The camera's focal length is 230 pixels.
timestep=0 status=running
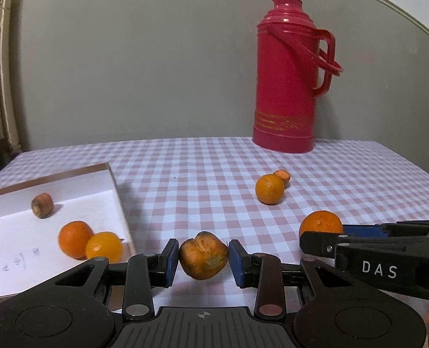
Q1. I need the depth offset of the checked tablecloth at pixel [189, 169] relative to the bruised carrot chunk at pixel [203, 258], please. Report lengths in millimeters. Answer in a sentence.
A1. With the bruised carrot chunk at pixel [203, 258] set to zero depth, the checked tablecloth at pixel [189, 169] sits at 260 mm.

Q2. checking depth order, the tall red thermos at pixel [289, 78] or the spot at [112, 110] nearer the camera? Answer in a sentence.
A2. Depth-wise, of the tall red thermos at pixel [289, 78] and the spot at [112, 110], the nearer is the tall red thermos at pixel [289, 78].

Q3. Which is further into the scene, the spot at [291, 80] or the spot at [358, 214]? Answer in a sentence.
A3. Given the spot at [291, 80] and the spot at [358, 214], the farther one from the lens is the spot at [291, 80].

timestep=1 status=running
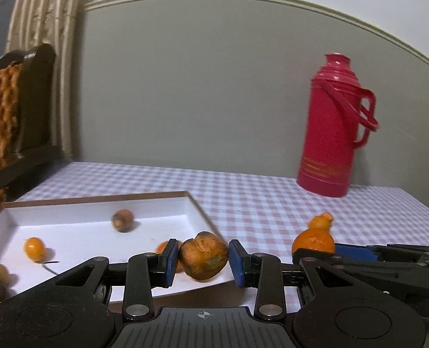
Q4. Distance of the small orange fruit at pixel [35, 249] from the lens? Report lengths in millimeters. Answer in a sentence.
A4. The depth of the small orange fruit at pixel [35, 249] is 202 mm.

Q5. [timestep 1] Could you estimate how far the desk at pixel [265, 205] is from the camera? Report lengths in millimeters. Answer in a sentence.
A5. The distance between the lens and the desk at pixel [265, 205] is 449 mm.

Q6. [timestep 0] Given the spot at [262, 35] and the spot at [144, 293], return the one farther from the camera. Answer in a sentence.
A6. Of the two, the spot at [262, 35] and the spot at [144, 293], the farther is the spot at [262, 35].

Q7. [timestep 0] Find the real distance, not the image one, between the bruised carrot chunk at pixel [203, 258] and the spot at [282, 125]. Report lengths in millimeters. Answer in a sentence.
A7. Taking depth into account, the bruised carrot chunk at pixel [203, 258] and the spot at [282, 125] are 399 mm apart.

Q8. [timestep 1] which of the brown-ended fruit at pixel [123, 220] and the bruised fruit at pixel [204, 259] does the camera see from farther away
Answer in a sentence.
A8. When the brown-ended fruit at pixel [123, 220] and the bruised fruit at pixel [204, 259] are compared by camera distance, the farther is the brown-ended fruit.

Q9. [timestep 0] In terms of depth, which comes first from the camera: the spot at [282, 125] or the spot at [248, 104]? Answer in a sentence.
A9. The nearer to the camera, of the spot at [282, 125] and the spot at [248, 104], is the spot at [282, 125].

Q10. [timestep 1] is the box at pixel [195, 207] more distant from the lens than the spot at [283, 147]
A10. nope

